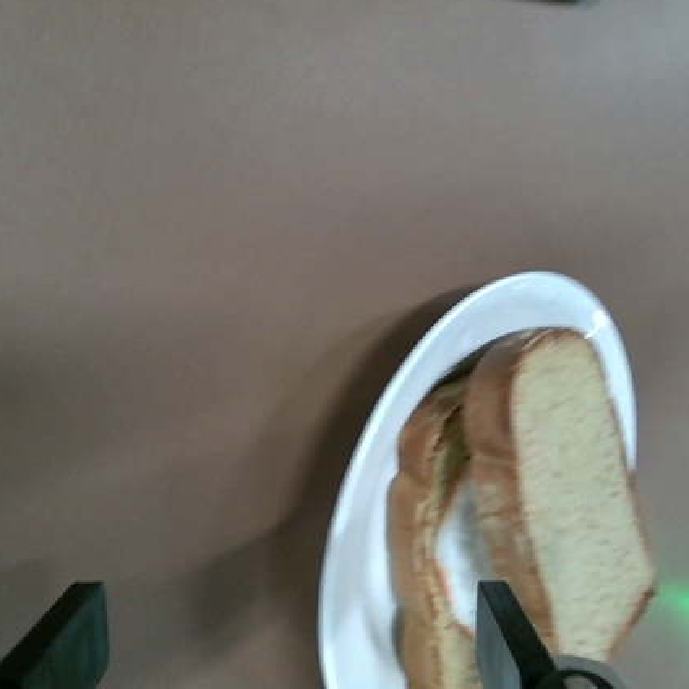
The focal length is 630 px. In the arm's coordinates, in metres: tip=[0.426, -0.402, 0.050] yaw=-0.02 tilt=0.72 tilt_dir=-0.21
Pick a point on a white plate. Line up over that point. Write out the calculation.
White plate: pixel (365, 684)
Spot straight below the gripper: (193, 526)
Offset right in the picture ≈ 0.057 m
Offset up in the picture ≈ -0.078 m
Picture right, in the arm's axes = (cos(yaw), sin(yaw)) = (cos(-0.02), sin(-0.02)) = (1.000, -0.020)
Picture up, in the arm's axes = (-sin(yaw), cos(yaw)) = (0.020, 1.000)
Move = offset right × picture right + offset up × picture up = 0.057 × (1.000, -0.020) + (-0.078) × (0.020, 1.000) = (0.055, -0.079) m
New position = tip + move = (0.426, -0.402) + (0.055, -0.079) = (0.481, -0.481) m
Distance to move = √(0.055² + (-0.079)²) = 0.096 m
Lined up before moving (within 0.02 m)? 0.096 ≥ 0.02, so no
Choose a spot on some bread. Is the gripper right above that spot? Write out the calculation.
Bread: pixel (552, 485)
Spot straight below the gripper: (193, 526)
Offset right in the picture ≈ 0.118 m
Offset up in the picture ≈ -0.003 m
Picture right, in the arm's axes = (cos(yaw), sin(yaw)) = (cos(-0.02), sin(-0.02)) = (1.000, -0.020)
Picture up, in the arm's axes = (-sin(yaw), cos(yaw)) = (0.020, 1.000)
Move = offset right × picture right + offset up × picture up = 0.118 × (1.000, -0.020) + (-0.003) × (0.020, 1.000) = (0.118, -0.005) m
New position = tip + move = (0.426, -0.402) + (0.118, -0.005) = (0.544, -0.407) m
Distance to move = √(0.118² + (-0.005)²) = 0.118 m
Lined up (within 0.02 m)? 0.118 ≥ 0.02, so no
